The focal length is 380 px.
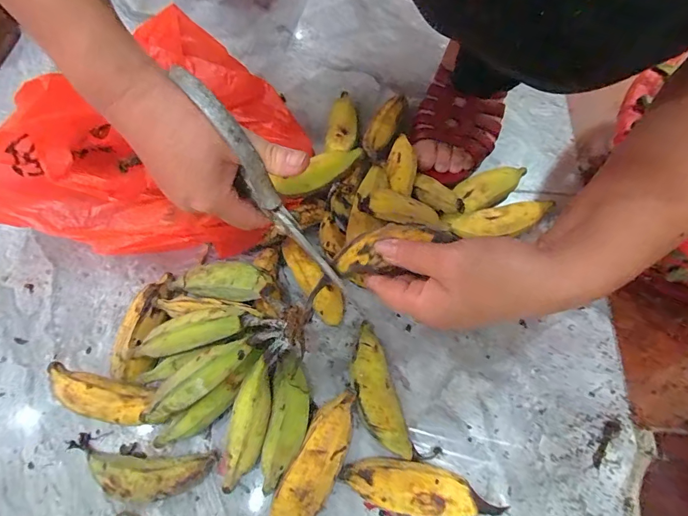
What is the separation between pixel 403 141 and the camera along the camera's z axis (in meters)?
0.41

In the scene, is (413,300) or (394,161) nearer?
(413,300)

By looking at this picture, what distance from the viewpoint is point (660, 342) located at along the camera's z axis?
1.291 feet

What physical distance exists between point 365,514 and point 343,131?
1.253ft

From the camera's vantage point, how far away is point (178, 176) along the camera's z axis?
0.809ft

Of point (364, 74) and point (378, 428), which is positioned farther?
point (364, 74)

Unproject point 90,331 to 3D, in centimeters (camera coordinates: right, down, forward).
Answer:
(-24.9, 7.3, 36.6)

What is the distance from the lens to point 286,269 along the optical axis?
39.4 cm

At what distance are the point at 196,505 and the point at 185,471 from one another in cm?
3.8

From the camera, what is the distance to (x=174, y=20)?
1.407 feet

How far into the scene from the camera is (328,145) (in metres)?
0.44

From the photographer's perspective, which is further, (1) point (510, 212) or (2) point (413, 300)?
(1) point (510, 212)

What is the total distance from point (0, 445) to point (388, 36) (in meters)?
0.64

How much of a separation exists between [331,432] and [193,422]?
11.4 cm

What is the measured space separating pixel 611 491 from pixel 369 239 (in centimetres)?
30.4

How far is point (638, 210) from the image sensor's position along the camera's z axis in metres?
0.21

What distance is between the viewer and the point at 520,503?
0.33 m

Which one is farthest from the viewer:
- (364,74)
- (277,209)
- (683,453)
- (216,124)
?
(364,74)

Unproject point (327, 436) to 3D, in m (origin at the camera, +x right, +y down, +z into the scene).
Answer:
(-0.014, 0.148, 0.314)

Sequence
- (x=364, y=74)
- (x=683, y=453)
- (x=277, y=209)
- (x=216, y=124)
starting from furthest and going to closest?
(x=364, y=74) → (x=683, y=453) → (x=277, y=209) → (x=216, y=124)

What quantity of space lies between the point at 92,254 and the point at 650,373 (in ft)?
1.90

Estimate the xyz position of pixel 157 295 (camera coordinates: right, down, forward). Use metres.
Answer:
(-0.178, 0.036, 0.358)

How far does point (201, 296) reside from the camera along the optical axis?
0.36 metres
